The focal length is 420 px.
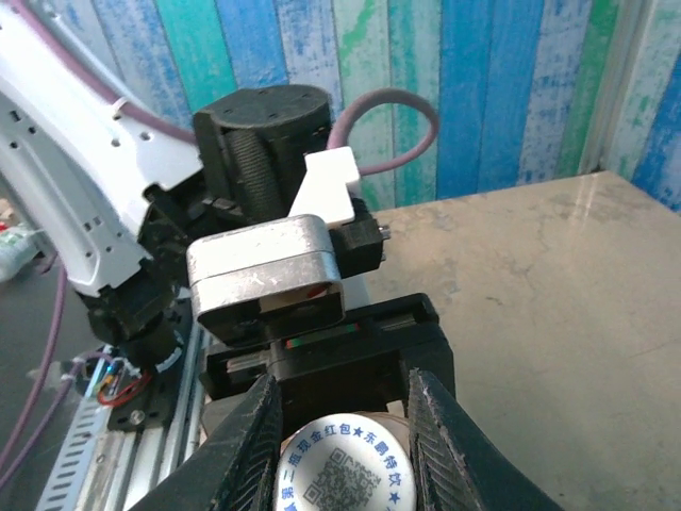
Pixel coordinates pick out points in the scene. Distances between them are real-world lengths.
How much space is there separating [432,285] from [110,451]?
428 millimetres

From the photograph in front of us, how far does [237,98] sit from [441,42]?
1.776 feet

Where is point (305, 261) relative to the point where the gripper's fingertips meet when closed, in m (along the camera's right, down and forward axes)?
(-0.011, -0.030, 0.018)

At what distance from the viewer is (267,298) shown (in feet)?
0.36

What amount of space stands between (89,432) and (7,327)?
0.913ft

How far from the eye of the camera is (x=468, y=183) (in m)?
0.81

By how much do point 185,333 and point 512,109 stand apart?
2.122ft

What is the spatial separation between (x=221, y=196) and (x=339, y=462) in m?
0.17

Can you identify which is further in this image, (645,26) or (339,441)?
(645,26)

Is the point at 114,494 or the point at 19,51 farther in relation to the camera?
the point at 114,494

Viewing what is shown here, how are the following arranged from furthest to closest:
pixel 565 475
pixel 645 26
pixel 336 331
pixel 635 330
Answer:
pixel 645 26 > pixel 635 330 > pixel 565 475 > pixel 336 331

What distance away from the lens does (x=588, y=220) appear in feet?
2.12

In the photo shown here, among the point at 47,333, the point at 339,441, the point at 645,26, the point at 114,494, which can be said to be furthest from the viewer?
the point at 645,26

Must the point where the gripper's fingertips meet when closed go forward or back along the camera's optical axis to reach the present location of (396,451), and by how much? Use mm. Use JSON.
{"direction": "back", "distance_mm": 34}

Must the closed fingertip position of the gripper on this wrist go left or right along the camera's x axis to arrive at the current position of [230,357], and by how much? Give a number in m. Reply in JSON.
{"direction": "left", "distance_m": 0.046}

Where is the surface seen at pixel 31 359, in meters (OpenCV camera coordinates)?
(-0.415, 0.142, 0.553)

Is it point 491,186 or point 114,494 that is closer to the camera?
point 114,494

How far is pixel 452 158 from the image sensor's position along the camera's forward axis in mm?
769

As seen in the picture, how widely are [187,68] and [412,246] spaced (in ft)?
1.41

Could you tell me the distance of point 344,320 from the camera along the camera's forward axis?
0.561 feet

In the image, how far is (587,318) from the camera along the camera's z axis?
49.8 cm

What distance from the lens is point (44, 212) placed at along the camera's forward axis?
360 millimetres

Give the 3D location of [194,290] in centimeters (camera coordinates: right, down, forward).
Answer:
(-4.0, 1.0, 11.2)

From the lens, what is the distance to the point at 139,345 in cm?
47.2

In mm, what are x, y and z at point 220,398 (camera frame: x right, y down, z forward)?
(-48, 58, 167)

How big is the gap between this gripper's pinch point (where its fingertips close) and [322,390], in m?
0.07

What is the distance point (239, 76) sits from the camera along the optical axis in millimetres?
633
